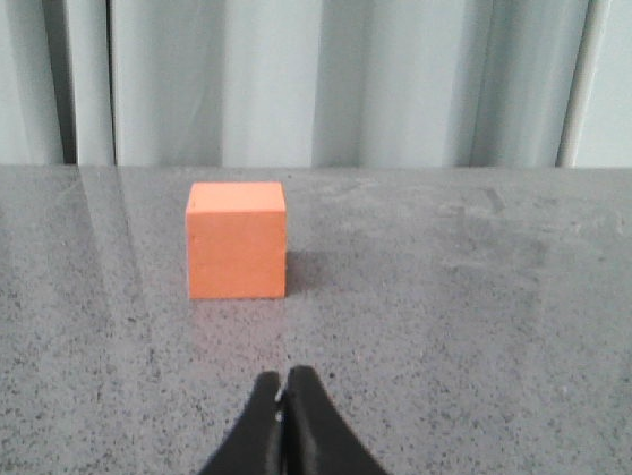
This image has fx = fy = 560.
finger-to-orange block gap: 0.23m
